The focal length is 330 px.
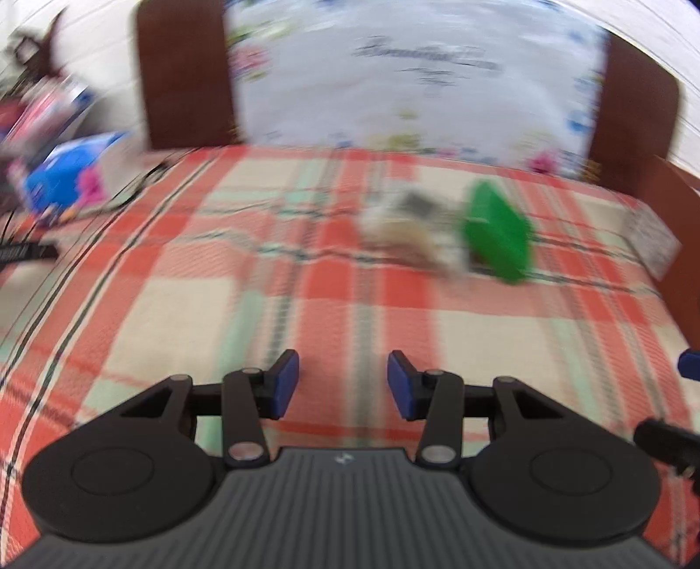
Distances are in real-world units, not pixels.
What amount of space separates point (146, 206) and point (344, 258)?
20.9cm

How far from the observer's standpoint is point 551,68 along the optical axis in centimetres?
27.8

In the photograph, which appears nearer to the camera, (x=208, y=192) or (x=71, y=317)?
(x=71, y=317)

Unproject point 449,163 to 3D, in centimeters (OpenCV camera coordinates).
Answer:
(12.8, -14.0, 35.1)

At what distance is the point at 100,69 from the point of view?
1.078 feet

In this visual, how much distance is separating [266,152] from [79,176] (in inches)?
8.90

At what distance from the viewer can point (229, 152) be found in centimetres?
36.9

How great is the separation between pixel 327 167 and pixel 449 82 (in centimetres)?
18.6

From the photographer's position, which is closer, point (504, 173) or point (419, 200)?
point (419, 200)

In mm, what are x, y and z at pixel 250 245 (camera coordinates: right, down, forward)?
(-66, -26, 229)

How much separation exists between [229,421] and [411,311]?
0.468ft

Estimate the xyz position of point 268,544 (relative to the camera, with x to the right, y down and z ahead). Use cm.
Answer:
(-1.1, 4.0, 3.7)

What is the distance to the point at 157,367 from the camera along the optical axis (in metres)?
0.156

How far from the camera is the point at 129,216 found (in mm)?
264

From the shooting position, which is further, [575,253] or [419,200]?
[575,253]

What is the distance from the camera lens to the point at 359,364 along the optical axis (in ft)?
0.550

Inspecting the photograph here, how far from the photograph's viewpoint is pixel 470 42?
0.924 feet

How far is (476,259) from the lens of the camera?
226 mm

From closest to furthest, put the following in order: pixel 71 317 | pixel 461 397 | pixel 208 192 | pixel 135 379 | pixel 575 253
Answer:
pixel 461 397
pixel 135 379
pixel 71 317
pixel 575 253
pixel 208 192

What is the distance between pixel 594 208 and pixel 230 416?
422mm

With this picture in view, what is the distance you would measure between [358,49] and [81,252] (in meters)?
0.360

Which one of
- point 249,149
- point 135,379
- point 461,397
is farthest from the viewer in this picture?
point 249,149

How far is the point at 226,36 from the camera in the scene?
299 mm
